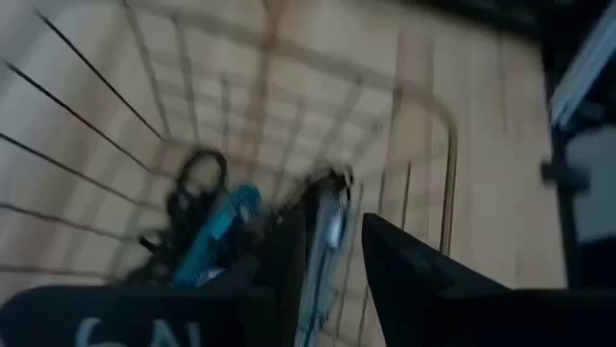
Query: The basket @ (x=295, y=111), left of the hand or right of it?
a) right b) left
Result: b
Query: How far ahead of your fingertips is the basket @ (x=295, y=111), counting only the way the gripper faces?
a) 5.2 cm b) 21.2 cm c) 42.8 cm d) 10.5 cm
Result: b
